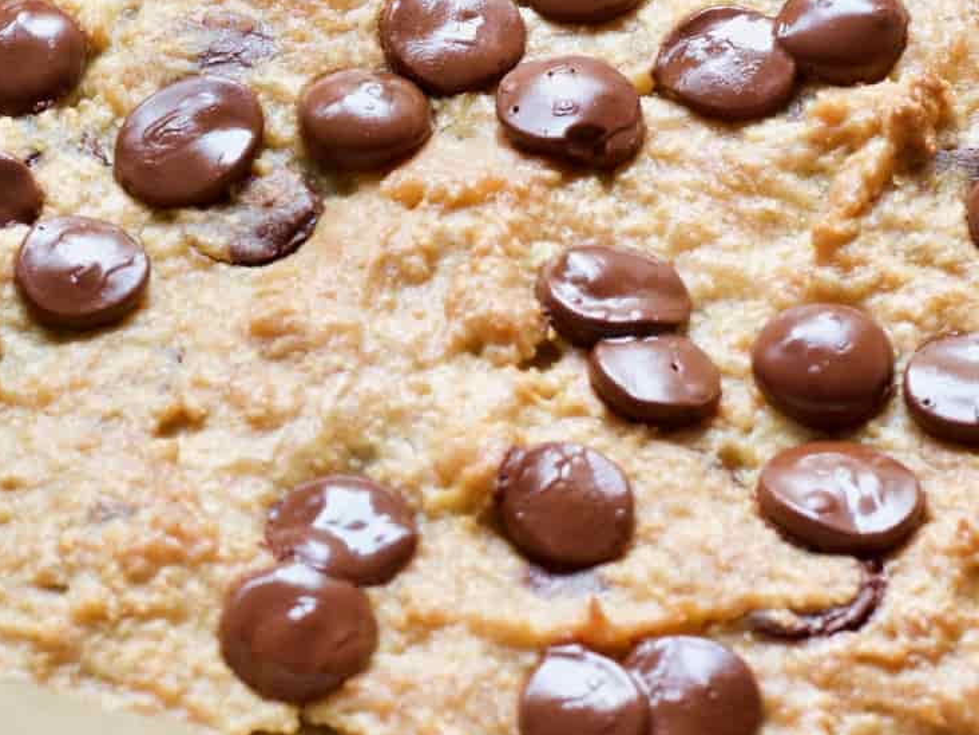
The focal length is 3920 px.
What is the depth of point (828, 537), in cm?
30.6
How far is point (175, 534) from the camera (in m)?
0.307
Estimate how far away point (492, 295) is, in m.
0.317
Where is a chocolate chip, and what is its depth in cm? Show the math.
Location: (840, 497)
Endpoints: (758, 485), (922, 510)
Apparent size = sqrt((922 - 758)**2 + (510 - 485)**2) = 166 px
True size ~ 1.3 cm
Distance = focal length * true size / apparent size = 3920 * 1.3 / 166 = 30.7 cm
